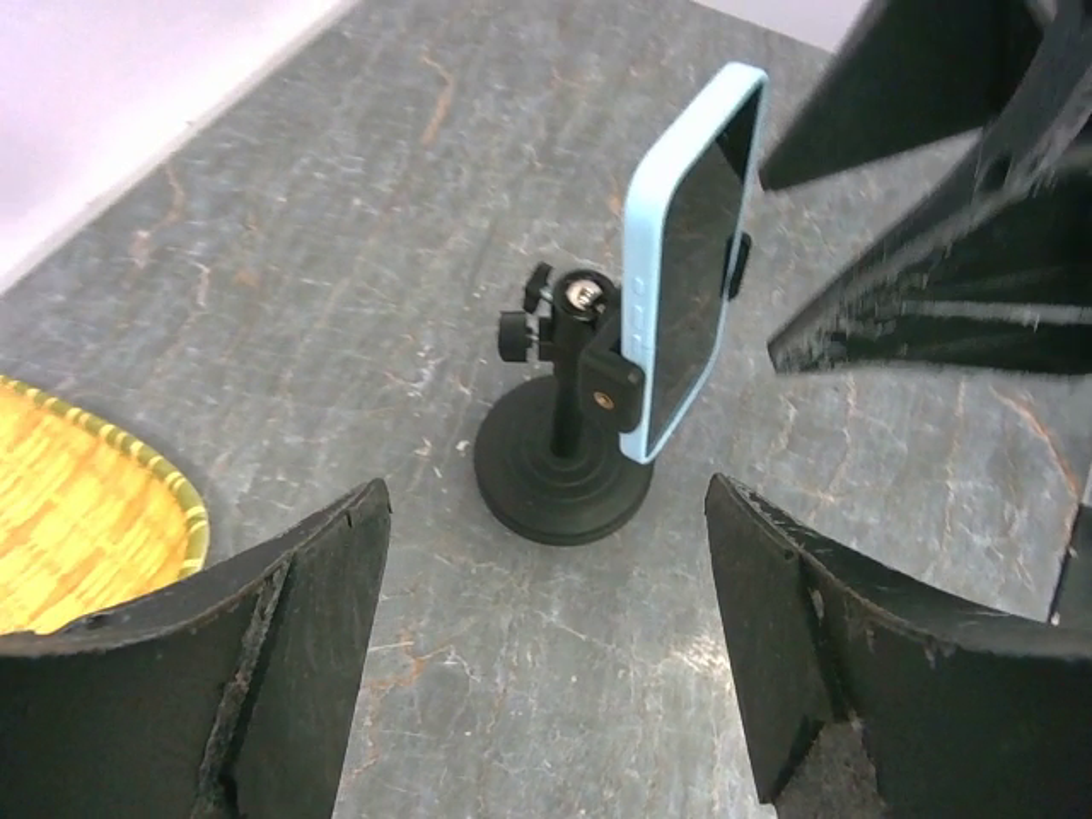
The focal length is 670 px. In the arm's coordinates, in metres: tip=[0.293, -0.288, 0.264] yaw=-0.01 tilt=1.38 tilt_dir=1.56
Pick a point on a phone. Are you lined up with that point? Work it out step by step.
Phone: at (691, 256)
Where the gripper would land if lowered straight down: (562, 662)
Gap right in the picture ≈ 0.046 m
Gap up in the picture ≈ 0.094 m
Picture right, in the arm's axes = (cos(yaw), sin(yaw)) = (cos(-0.01), sin(-0.01)) = (1.000, -0.010)
Picture up, in the arm's axes = (-sin(yaw), cos(yaw)) = (0.010, 1.000)
Move = gap right × picture right + gap up × picture up = 0.046 × (1.000, -0.010) + 0.094 × (0.010, 1.000) = (0.047, 0.094) m
Target = tip + move = (0.293, -0.288) + (0.047, 0.094) = (0.340, -0.194) m
Length of the move = √(0.047² + 0.094²) = 0.105 m
Lined up (within 0.02 m)? 0.105 ≥ 0.02, so no
